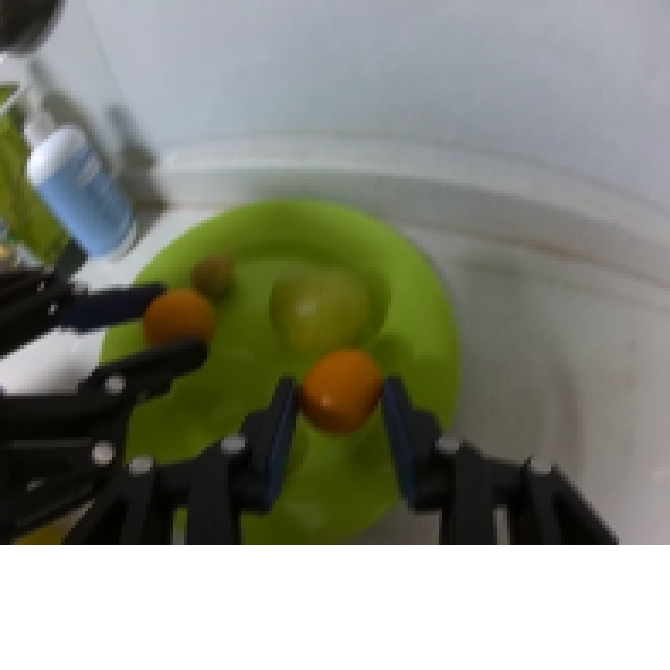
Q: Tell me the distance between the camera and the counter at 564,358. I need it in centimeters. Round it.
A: 15cm
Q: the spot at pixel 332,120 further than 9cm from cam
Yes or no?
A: yes
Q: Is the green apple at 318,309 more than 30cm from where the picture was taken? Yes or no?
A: no
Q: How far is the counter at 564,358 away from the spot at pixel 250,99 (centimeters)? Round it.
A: 26cm
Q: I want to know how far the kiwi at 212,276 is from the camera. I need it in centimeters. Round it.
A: 18cm
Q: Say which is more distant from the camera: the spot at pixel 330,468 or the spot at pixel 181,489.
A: the spot at pixel 330,468
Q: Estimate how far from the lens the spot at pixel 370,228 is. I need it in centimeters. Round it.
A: 20cm
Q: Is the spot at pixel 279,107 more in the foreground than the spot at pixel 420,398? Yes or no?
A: no
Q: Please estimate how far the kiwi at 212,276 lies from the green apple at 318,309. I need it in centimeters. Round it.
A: 8cm
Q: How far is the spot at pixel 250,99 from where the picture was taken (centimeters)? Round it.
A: 19cm
